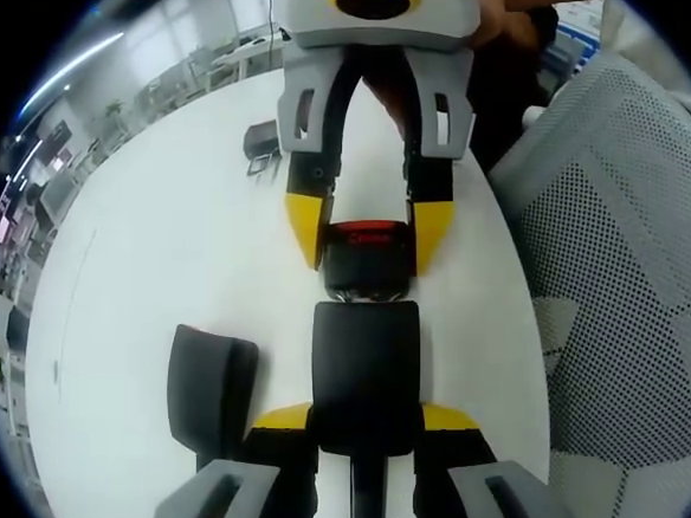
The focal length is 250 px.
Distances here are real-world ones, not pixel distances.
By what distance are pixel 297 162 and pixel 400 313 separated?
9.5cm

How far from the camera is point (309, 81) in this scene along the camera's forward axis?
110 millimetres

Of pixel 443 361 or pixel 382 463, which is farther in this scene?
pixel 443 361

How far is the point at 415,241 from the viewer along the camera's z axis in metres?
0.134

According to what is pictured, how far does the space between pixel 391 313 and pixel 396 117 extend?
118 millimetres

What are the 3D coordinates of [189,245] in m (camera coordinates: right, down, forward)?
(-0.137, -0.015, 0.191)

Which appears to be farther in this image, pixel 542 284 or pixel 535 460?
pixel 542 284

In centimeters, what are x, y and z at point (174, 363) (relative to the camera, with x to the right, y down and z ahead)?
(-10.7, 6.1, 11.8)

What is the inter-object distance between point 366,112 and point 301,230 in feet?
0.655

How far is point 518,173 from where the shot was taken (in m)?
0.170

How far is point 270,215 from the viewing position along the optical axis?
0.630 feet

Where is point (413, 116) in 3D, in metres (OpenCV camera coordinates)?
(0.033, -0.074, 0.111)

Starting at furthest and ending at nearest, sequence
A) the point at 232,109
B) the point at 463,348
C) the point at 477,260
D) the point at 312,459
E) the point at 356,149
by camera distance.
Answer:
the point at 232,109
the point at 356,149
the point at 477,260
the point at 463,348
the point at 312,459

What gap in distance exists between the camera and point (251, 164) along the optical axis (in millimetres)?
232

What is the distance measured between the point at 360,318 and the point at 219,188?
200 mm

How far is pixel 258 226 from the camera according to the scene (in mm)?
188

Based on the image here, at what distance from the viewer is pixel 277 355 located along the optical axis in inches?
5.41

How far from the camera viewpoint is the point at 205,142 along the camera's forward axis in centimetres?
28.5

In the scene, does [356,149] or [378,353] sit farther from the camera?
[356,149]

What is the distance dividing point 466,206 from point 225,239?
0.192 metres

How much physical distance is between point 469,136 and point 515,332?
0.387 ft

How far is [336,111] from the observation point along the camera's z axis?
0.405ft

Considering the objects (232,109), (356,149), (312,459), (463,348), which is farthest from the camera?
(232,109)
